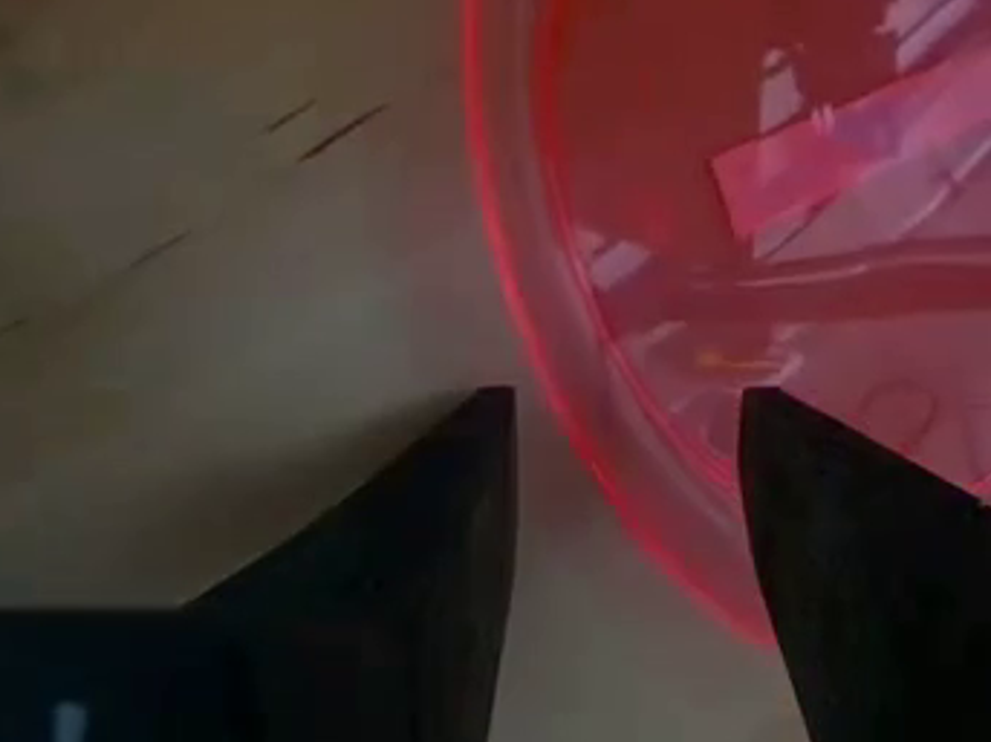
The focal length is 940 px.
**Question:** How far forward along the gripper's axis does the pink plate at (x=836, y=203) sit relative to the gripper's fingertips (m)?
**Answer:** 0.04m.

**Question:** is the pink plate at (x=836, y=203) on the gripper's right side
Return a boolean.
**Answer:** True

